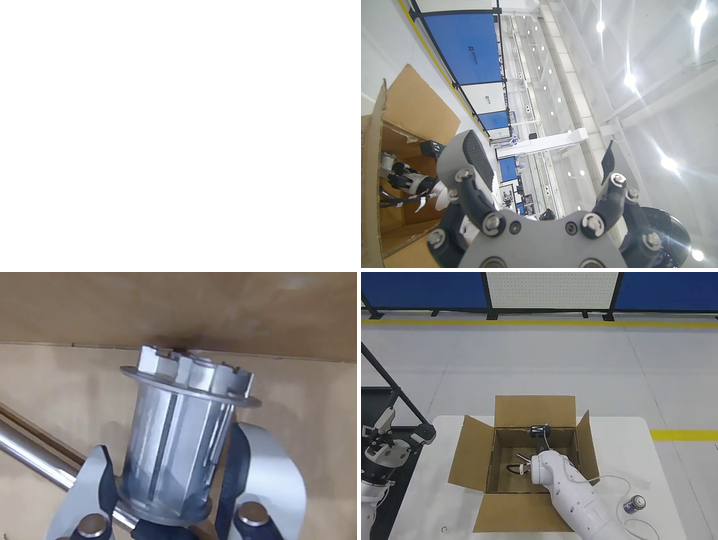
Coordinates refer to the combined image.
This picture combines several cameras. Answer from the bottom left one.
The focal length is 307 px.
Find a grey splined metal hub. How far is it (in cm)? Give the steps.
Position in the image: (181, 434)
Opposite edges: (150, 522), (198, 357)
Apparent size = sqrt((198 - 150)**2 + (522 - 357)**2) = 172 px
Physical size ~ 6.5 cm
Distance from the camera = focal length * physical size / apparent size = 307 * 6.5 / 172 = 11.6 cm
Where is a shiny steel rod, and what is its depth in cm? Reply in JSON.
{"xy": [19, 434], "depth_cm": 15.4}
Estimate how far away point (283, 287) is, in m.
0.06
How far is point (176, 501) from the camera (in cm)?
12.1
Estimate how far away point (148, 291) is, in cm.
7.0
